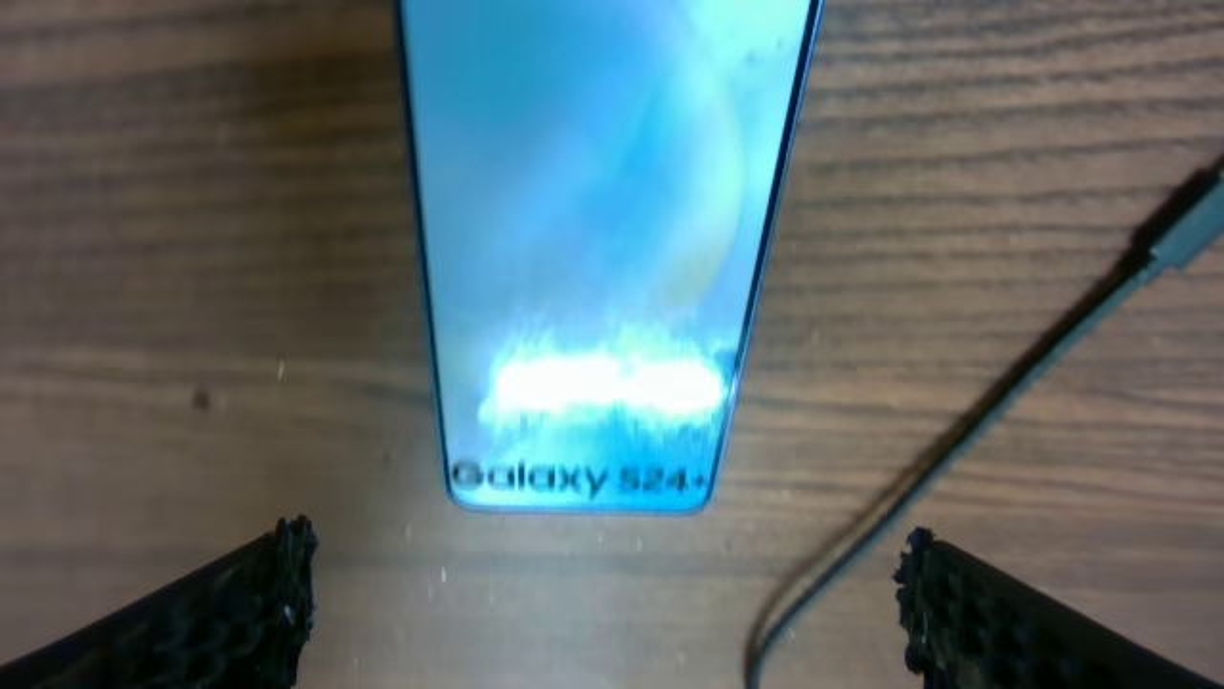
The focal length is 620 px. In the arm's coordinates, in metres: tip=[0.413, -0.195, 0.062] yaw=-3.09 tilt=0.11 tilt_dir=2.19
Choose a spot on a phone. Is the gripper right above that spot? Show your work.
Phone: at (601, 108)
Going straight down, the gripper lands at: (596, 359)
Error right in the image ≈ 0.002 m
Error up in the image ≈ 0.056 m
Image right, in the arm's axes = (cos(yaw), sin(yaw)) = (cos(-3.09), sin(-3.09)) = (-0.999, -0.052)
Image up, in the arm's axes = (-sin(yaw), cos(yaw)) = (0.052, -0.999)
Move = error right × image right + error up × image up = 0.002 × (-0.999, -0.052) + 0.056 × (0.052, -0.999) = (0.001, -0.056) m
New position = tip + move = (0.413, -0.195) + (0.001, -0.056) = (0.414, -0.251) m
Distance to move = √(0.001² + (-0.056)²) = 0.056 m
Lined up (within 0.02 m)? 0.056 ≥ 0.02, so no
